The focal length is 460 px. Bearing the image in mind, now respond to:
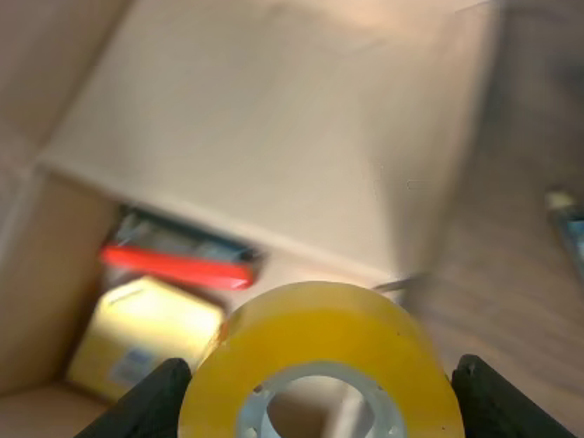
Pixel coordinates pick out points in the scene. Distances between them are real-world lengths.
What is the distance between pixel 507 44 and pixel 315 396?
28.1 cm

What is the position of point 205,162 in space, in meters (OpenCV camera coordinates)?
(-0.043, -0.028, 0.231)

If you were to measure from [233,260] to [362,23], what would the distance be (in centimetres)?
16.9

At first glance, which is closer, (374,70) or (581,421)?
(374,70)

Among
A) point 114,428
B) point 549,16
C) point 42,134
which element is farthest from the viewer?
point 42,134

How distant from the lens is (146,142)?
236mm

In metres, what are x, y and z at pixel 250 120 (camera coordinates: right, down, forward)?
(-0.021, -0.051, 0.236)

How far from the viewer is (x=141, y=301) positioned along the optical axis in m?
0.308

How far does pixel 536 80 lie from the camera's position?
0.314 metres

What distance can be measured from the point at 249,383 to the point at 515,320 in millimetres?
266

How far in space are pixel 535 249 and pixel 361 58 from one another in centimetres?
17.3

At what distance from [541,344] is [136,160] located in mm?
271

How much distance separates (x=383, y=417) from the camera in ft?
0.274

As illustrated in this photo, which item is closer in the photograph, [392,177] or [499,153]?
[392,177]

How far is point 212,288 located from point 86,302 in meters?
0.086

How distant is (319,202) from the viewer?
220mm

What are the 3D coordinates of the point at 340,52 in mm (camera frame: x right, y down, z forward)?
(27, -90, 246)

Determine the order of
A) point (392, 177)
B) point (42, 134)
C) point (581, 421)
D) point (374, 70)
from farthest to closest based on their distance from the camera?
1. point (42, 134)
2. point (581, 421)
3. point (374, 70)
4. point (392, 177)

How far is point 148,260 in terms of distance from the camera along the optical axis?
12.20 inches

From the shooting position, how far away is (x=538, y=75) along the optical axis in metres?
0.314

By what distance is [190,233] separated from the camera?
0.322 m

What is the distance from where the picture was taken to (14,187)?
1.133 feet

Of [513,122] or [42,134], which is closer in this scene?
[513,122]
